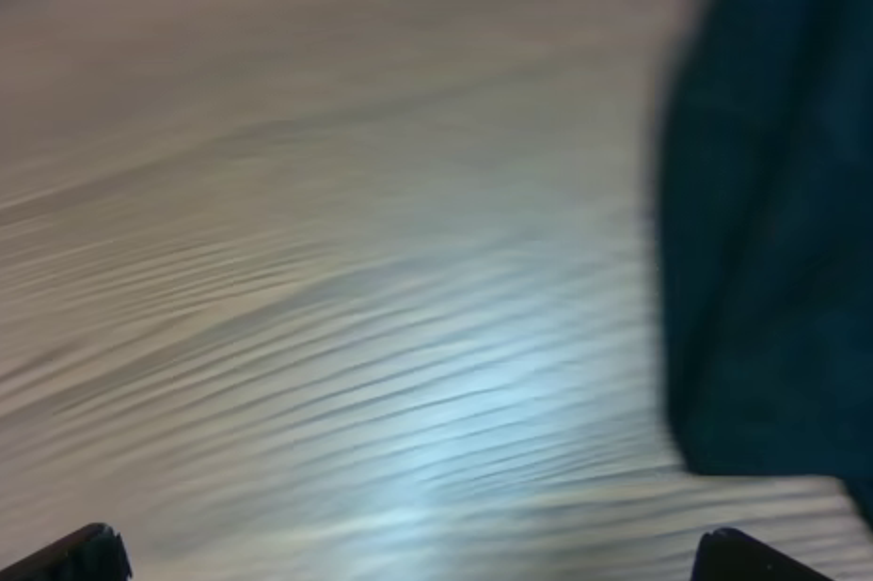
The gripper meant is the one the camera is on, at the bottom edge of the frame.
Along the camera's viewing axis, the fabric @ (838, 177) is 0.257 meters out.
The end effector points straight at the fabric after shifting 0.181 meters to the right and 0.026 meters up.
